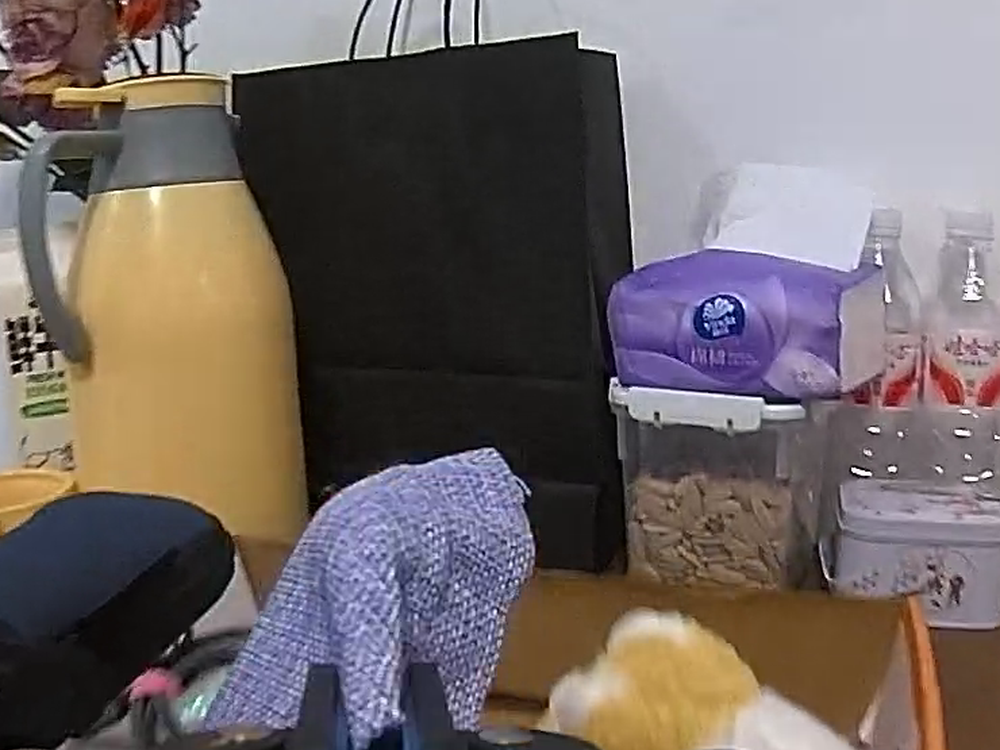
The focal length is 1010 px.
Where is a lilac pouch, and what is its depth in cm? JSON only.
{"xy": [708, 320], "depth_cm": 50.8}
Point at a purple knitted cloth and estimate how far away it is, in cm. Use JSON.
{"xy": [416, 564], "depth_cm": 15.9}
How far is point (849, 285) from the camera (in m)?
0.471
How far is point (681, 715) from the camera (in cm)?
27.6
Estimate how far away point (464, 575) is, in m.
0.163
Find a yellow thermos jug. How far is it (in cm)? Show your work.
Position in the image: (168, 320)
Edges: (52, 343), (288, 289)
Apparent size = √((288 - 52)² + (343 - 289)²) = 242 px
True size ≈ 13.6 cm
Distance = focal length · true size / apparent size = 1010 · 13.6 / 242 = 56.8 cm
